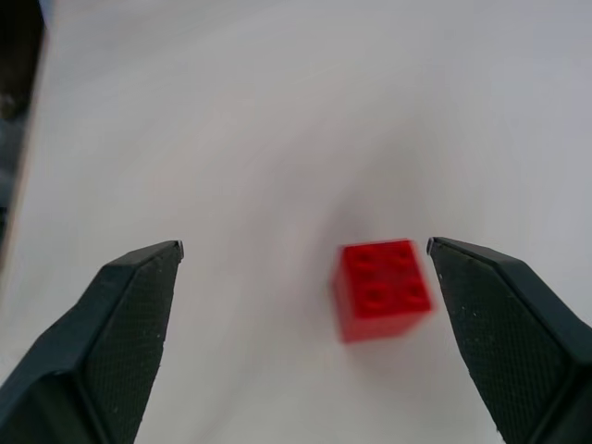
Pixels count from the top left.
(1) Which is further into the scene, the spot at (484, 396) or the red cube at pixel (382, 289)?
Solution: the red cube at pixel (382, 289)
(2) If I'm looking through this camera, how far away is the spot at (342, 353)?
Solution: 0.159 m
(3) Depth to the spot at (511, 426), please.
Solution: 0.067 m
